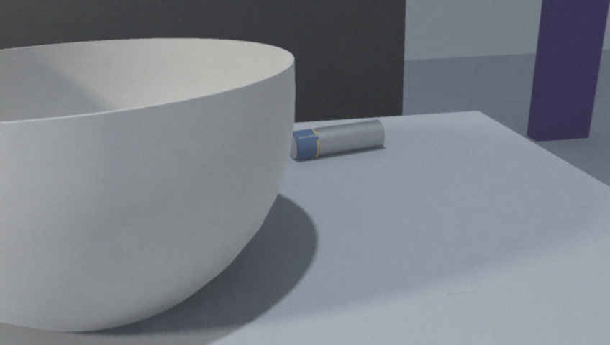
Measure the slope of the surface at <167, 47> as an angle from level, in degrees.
90

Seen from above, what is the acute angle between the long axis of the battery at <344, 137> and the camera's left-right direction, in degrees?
21

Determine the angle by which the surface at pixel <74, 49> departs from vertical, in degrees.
0

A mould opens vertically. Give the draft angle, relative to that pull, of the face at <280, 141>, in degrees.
5

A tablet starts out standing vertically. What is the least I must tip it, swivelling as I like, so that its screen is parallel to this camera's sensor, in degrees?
21

